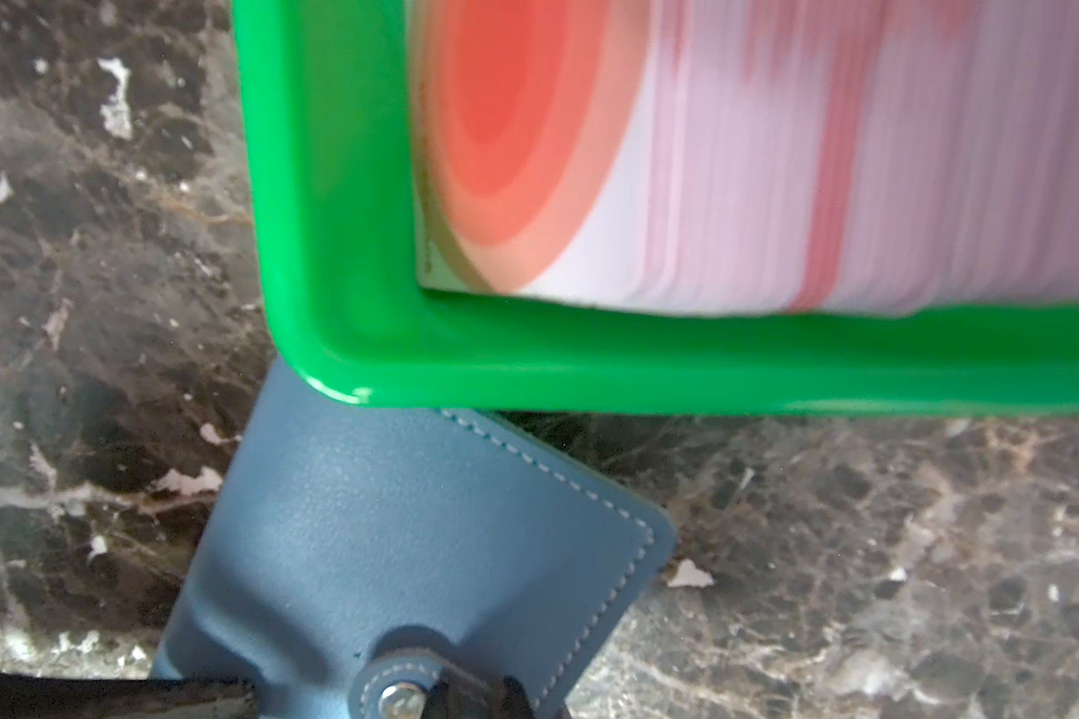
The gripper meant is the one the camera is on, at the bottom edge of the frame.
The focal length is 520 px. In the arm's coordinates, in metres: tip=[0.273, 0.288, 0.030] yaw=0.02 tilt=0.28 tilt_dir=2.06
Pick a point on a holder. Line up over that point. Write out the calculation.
Holder: pixel (416, 542)
Spot straight below the gripper: (483, 636)
Offset right in the picture ≈ -0.010 m
Offset up in the picture ≈ 0.028 m
Picture right, in the arm's axes = (cos(yaw), sin(yaw)) = (cos(0.02), sin(0.02)) = (1.000, 0.020)
Picture up, in the arm's axes = (-sin(yaw), cos(yaw)) = (-0.020, 1.000)
Move = offset right * picture right + offset up * picture up = -0.010 * (1.000, 0.020) + 0.028 * (-0.020, 1.000) = (-0.011, 0.028) m
Target = tip + move = (0.273, 0.288) + (-0.011, 0.028) = (0.262, 0.316) m
Distance to move = sqrt((-0.011)^2 + 0.028^2) = 0.030 m
Already lined up (within 0.02 m)? 0.030 >= 0.02, so no
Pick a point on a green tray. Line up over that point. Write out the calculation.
Green tray: pixel (331, 256)
Spot straight below the gripper: (483, 636)
Offset right in the picture ≈ -0.015 m
Offset up in the picture ≈ 0.073 m
Picture right, in the arm's axes = (cos(yaw), sin(yaw)) = (cos(0.02), sin(0.02)) = (1.000, 0.020)
Picture up, in the arm's axes = (-sin(yaw), cos(yaw)) = (-0.020, 1.000)
Move = offset right * picture right + offset up * picture up = -0.015 * (1.000, 0.020) + 0.073 * (-0.020, 1.000) = (-0.016, 0.073) m
Target = tip + move = (0.273, 0.288) + (-0.016, 0.073) = (0.257, 0.361) m
Distance to move = sqrt((-0.016)^2 + 0.073^2) = 0.075 m
Already lined up (within 0.02 m)? 0.075 >= 0.02, so no
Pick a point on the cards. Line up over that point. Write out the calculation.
Cards: pixel (695, 137)
Spot straight below the gripper: (483, 636)
Offset right in the picture ≈ 0.024 m
Offset up in the picture ≈ 0.082 m
Picture right, in the arm's axes = (cos(yaw), sin(yaw)) = (cos(0.02), sin(0.02)) = (1.000, 0.020)
Picture up, in the arm's axes = (-sin(yaw), cos(yaw)) = (-0.020, 1.000)
Move = offset right * picture right + offset up * picture up = 0.024 * (1.000, 0.020) + 0.082 * (-0.020, 1.000) = (0.022, 0.082) m
Target = tip + move = (0.273, 0.288) + (0.022, 0.082) = (0.295, 0.370) m
Distance to move = sqrt(0.022^2 + 0.082^2) = 0.085 m
Already lined up (within 0.02 m)? 0.085 >= 0.02, so no
